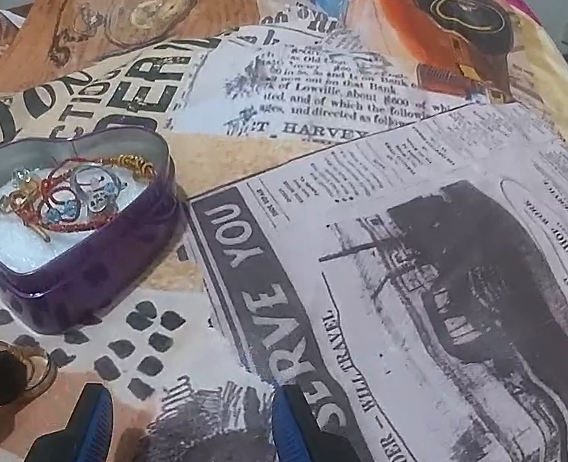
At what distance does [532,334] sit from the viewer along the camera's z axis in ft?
0.517

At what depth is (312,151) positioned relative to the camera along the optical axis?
0.240 meters

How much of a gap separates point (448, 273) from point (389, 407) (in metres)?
0.066

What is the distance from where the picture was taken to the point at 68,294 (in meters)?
0.152

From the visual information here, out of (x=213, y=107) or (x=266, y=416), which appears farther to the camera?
(x=213, y=107)

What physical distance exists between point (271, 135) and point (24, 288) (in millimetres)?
158

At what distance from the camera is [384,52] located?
0.482 meters

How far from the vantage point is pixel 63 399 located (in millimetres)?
132

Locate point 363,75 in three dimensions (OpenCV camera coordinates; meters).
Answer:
(0.057, -0.105, 0.290)

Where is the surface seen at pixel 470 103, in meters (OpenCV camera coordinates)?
(0.128, -0.086, 0.275)

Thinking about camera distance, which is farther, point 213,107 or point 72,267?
point 213,107

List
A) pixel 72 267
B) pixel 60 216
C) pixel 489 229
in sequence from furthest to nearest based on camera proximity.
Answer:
pixel 489 229
pixel 60 216
pixel 72 267

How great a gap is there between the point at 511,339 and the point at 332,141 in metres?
0.141

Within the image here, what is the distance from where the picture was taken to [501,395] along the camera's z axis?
13.8 cm

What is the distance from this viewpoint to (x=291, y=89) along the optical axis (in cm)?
27.7

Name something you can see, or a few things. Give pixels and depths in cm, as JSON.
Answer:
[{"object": "newspaper-print spread", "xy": [419, 242], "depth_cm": 19.2}]

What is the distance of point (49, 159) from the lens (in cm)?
19.9

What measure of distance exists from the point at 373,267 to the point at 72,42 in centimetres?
52.9
